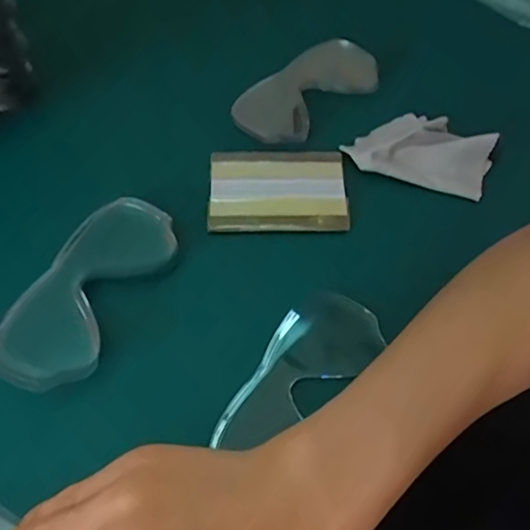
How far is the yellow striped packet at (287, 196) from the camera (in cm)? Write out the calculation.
Edges: (209, 192), (345, 192)
Real size ≈ 10.2 cm
Size in pixels = 345 - 209 = 136 px
Focal length ≈ 550 px
Depth = focal length × real size / size in pixels = 550 × 10.2 / 136 = 41.2 cm
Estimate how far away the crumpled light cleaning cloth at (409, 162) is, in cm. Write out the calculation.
Edges: (338, 146), (481, 186)
Real size ≈ 11.5 cm
Size in pixels = √((481 - 338)² + (186 - 146)²) = 148 px
Depth = focal length × real size / size in pixels = 550 × 11.5 / 148 = 42.7 cm
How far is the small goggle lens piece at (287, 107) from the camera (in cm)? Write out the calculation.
Edges: (246, 132), (368, 52)
Real size ≈ 12.2 cm
Size in pixels = √((368 - 246)² + (132 - 52)²) = 146 px
Depth = focal length × real size / size in pixels = 550 × 12.2 / 146 = 46.0 cm
